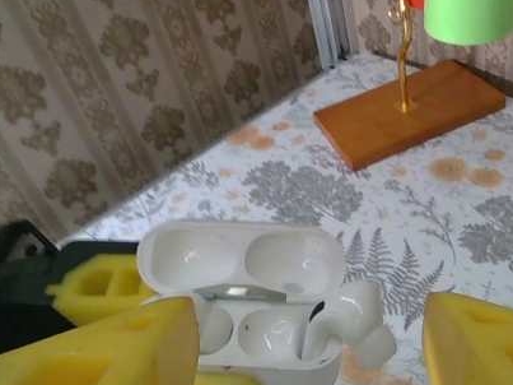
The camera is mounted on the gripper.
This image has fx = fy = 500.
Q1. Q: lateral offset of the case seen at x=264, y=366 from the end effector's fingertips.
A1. Something like 1.2 cm to the left.

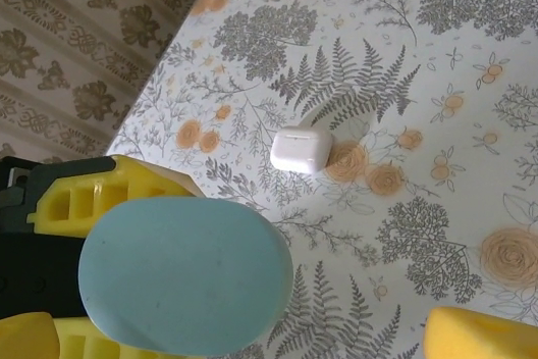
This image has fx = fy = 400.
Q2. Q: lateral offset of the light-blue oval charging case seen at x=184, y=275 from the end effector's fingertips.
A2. Something like 1.4 cm to the left.

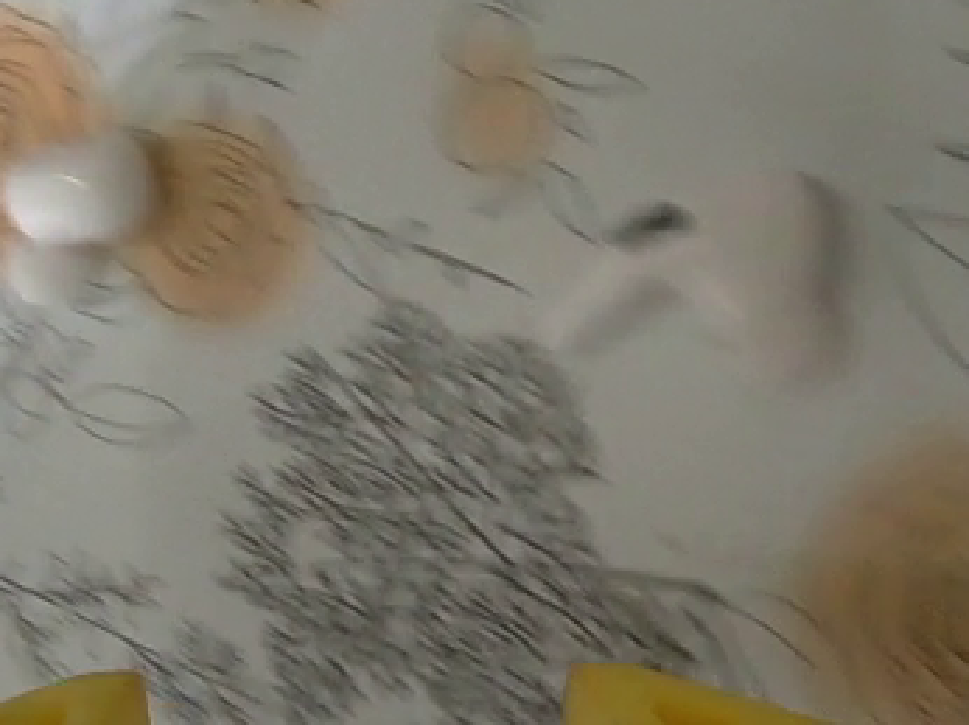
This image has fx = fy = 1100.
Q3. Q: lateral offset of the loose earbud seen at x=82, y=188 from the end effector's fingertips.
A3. Something like 3.5 cm to the left.

